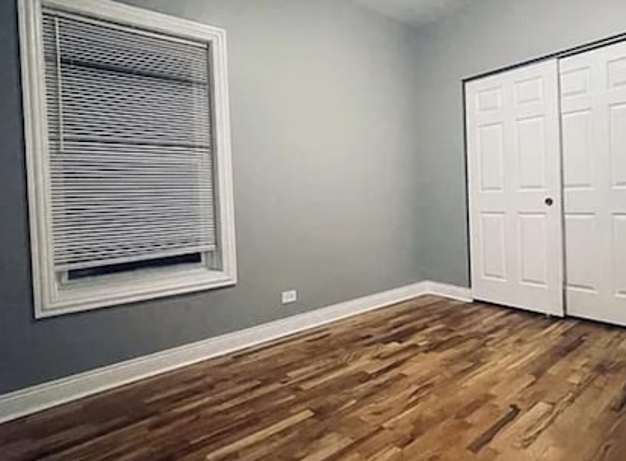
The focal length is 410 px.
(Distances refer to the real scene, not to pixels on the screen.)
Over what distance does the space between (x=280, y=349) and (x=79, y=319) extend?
116 cm

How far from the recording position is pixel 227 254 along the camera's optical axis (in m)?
2.77

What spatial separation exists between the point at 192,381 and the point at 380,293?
1798 mm

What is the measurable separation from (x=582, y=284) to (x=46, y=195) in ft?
11.3

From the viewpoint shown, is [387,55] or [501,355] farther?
[387,55]

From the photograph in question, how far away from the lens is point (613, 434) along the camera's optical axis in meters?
1.59

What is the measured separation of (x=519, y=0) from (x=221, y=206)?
2.74 metres

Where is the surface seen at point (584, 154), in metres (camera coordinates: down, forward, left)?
(-0.56, 2.79, -1.99)

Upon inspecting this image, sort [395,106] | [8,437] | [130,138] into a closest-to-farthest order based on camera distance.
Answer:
[8,437] < [130,138] < [395,106]

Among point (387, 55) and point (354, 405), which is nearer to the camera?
point (354, 405)

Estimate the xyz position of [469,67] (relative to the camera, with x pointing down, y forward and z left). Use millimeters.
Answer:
(-1445, 3382, -1386)

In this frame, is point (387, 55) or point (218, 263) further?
point (387, 55)

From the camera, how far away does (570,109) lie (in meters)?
2.82

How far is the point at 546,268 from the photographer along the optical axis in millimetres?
3058

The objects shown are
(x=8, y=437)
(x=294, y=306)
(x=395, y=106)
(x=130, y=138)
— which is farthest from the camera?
(x=395, y=106)

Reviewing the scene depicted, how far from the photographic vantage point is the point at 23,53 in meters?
2.03

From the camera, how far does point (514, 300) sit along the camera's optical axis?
129 inches

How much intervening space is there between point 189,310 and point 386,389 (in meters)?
1.28

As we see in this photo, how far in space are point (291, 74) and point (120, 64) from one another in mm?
1145

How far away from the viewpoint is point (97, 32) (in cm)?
224

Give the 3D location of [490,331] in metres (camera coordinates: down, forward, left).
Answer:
(0.70, 2.83, -1.26)

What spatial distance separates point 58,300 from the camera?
87.4 inches

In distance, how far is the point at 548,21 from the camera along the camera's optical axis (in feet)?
9.21
